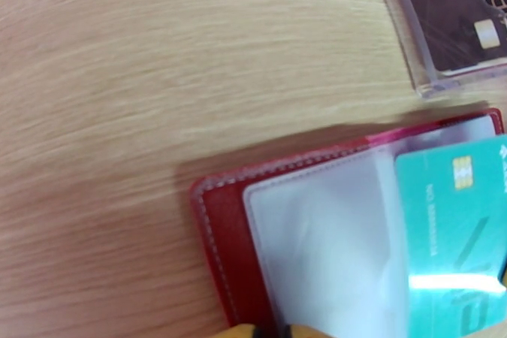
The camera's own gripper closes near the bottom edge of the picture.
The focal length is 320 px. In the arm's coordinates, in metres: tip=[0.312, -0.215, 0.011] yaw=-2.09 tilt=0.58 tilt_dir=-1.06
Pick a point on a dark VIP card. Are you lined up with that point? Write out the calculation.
Dark VIP card: pixel (475, 6)
Where the gripper would land: (272, 333)
Gap right in the picture ≈ 0.071 m
Gap up in the picture ≈ 0.115 m
Picture right, in the arm's axes = (cos(yaw), sin(yaw)) = (cos(-2.09), sin(-2.09)) = (-0.496, -0.868)
Picture up, in the arm's axes = (-sin(yaw), cos(yaw)) = (0.868, -0.496)
Move = gap right * picture right + gap up * picture up = 0.071 * (-0.496, -0.868) + 0.115 * (0.868, -0.496) = (0.065, -0.119) m
Goal = tip + move = (0.312, -0.215) + (0.065, -0.119) = (0.377, -0.334) m
Distance to move = sqrt(0.065^2 + (-0.119)^2) = 0.136 m
Lined up (within 0.02 m)? 0.136 >= 0.02, so no
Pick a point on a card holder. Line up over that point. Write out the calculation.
Card holder: pixel (223, 247)
Where the gripper would land: (272, 333)
Gap right in the picture ≈ -0.015 m
Gap up in the picture ≈ 0.030 m
Picture right, in the arm's axes = (cos(yaw), sin(yaw)) = (cos(-2.09), sin(-2.09)) = (-0.496, -0.868)
Picture up, in the arm's axes = (-sin(yaw), cos(yaw)) = (0.868, -0.496)
Move = gap right * picture right + gap up * picture up = -0.015 * (-0.496, -0.868) + 0.030 * (0.868, -0.496) = (0.033, -0.002) m
Goal = tip + move = (0.312, -0.215) + (0.033, -0.002) = (0.345, -0.217) m
Distance to move = sqrt(0.033^2 + (-0.002)^2) = 0.033 m
Lined up to begin with (within 0.02 m)? 0.033 >= 0.02, so no
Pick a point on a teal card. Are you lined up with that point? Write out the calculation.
Teal card: pixel (452, 247)
Where the gripper would land: (272, 333)
Gap right in the picture ≈ 0.066 m
Gap up in the picture ≈ 0.024 m
Picture right, in the arm's axes = (cos(yaw), sin(yaw)) = (cos(-2.09), sin(-2.09)) = (-0.496, -0.868)
Picture up, in the arm's axes = (-sin(yaw), cos(yaw)) = (0.868, -0.496)
Move = gap right * picture right + gap up * picture up = 0.066 * (-0.496, -0.868) + 0.024 * (0.868, -0.496) = (-0.012, -0.069) m
Goal = tip + move = (0.312, -0.215) + (-0.012, -0.069) = (0.300, -0.284) m
Distance to move = sqrt((-0.012)^2 + (-0.069)^2) = 0.070 m
Lined up (within 0.02 m)? 0.070 >= 0.02, so no
